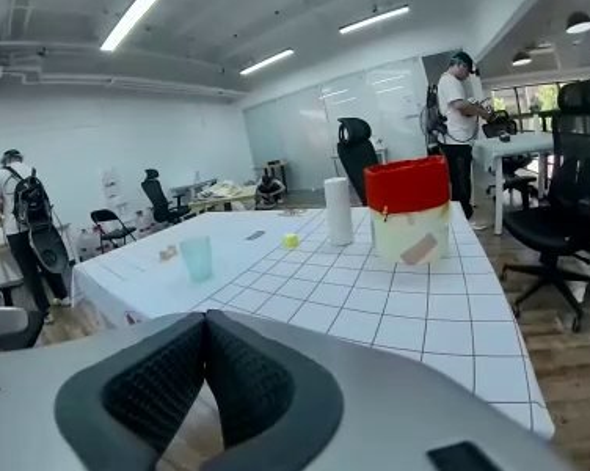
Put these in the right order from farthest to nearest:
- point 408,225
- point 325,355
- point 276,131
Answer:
point 276,131 → point 408,225 → point 325,355

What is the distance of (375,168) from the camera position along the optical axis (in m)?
0.60

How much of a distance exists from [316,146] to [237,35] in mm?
3018

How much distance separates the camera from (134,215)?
128.60 inches

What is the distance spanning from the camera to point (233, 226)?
990 millimetres

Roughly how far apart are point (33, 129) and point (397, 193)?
13.664 ft

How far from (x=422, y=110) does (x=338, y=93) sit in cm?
171.4

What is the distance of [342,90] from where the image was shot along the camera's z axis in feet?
15.07

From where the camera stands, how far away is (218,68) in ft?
13.59

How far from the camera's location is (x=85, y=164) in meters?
2.52

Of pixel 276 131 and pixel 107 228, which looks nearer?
pixel 107 228

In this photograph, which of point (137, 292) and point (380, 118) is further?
point (380, 118)

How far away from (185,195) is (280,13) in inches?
162.23

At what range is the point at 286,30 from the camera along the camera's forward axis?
394.2cm

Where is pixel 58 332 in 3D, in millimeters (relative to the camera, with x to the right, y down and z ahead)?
(-1797, 915, 1275)

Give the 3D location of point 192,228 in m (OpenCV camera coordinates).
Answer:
(-0.473, -0.024, 1.040)

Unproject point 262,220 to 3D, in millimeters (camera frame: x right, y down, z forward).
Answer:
(-135, -62, 1023)

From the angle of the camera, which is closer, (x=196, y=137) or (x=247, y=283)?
(x=247, y=283)

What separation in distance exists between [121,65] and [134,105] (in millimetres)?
805

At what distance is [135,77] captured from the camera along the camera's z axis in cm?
270.7

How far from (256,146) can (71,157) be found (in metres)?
4.37

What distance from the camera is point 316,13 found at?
3537 millimetres

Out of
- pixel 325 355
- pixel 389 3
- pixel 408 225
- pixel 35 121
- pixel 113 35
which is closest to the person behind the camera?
pixel 325 355
